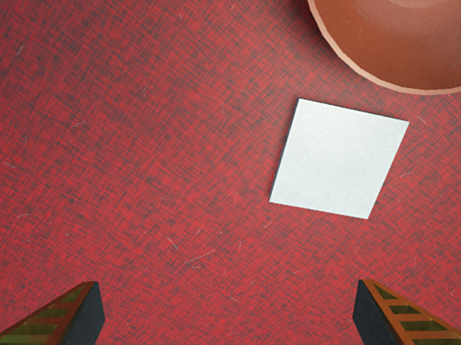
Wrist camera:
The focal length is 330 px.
Tell me the distance from the viewpoint to the tile. Use meters.
I'd estimate 0.256 meters.
Is the spot at (65, 57) to your left, gripper-wise? (yes/no)
Yes.
To get my fingers lined up with the spot at (315, 283), which way and how far do I move sideways (meters)?
About 0.082 meters to the right.
how far till the fingertips are even with the spot at (65, 57)
Use meters.
About 0.159 meters, forward only.
